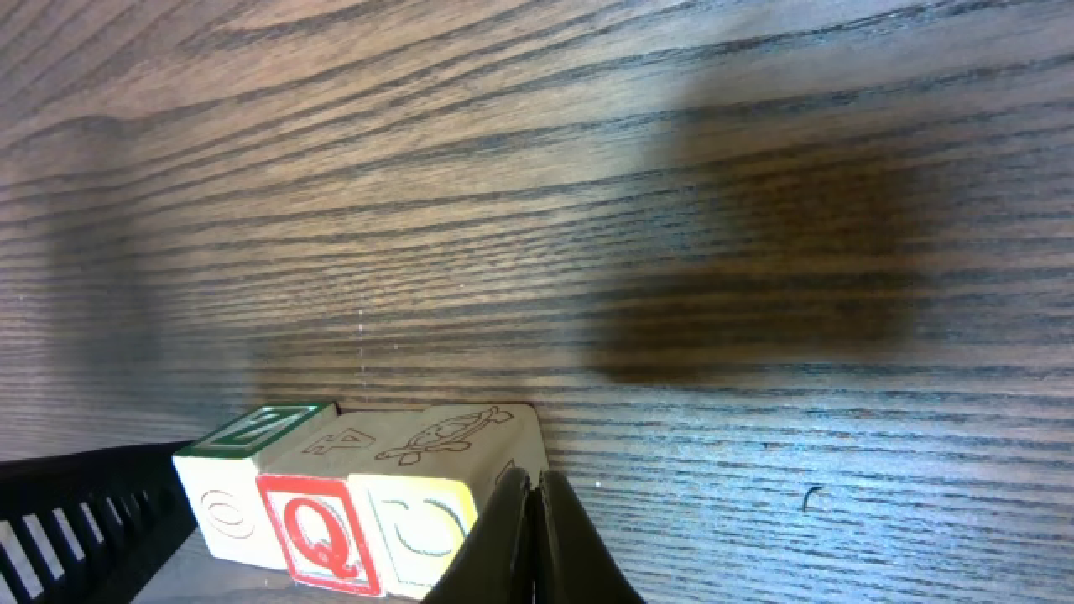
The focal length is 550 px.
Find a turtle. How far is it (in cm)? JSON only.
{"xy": [445, 435], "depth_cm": 11.8}
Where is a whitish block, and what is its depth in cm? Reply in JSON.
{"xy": [423, 487], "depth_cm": 10.2}
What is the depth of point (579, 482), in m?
0.125
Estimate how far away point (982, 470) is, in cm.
9.1
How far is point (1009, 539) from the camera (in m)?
0.092
